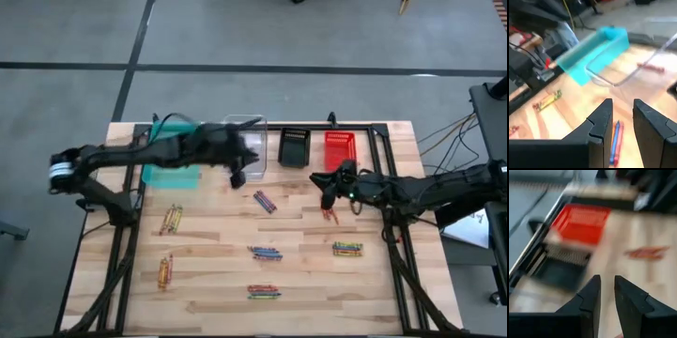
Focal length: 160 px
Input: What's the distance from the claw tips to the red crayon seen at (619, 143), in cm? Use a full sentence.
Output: The Euclidean distance from the gripper fingertips to the red crayon seen at (619, 143) is 22.5 cm.
